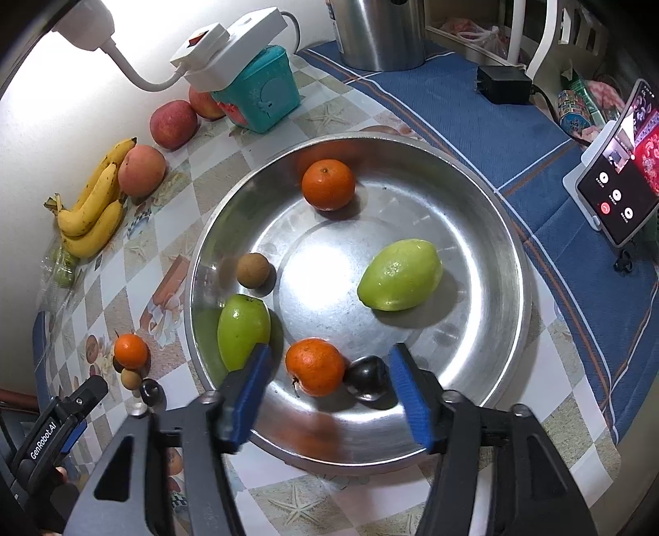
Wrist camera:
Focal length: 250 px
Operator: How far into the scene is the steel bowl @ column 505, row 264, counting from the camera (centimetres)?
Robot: The depth is 13.2 cm.
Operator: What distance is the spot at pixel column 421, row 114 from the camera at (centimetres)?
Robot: It's about 20.5 cm away.
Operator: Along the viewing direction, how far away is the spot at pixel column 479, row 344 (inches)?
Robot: That's 5.5 in.
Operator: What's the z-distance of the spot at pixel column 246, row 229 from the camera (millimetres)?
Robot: 197 mm or so.
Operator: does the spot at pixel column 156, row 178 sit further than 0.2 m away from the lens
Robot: yep
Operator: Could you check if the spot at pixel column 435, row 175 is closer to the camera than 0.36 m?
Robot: yep
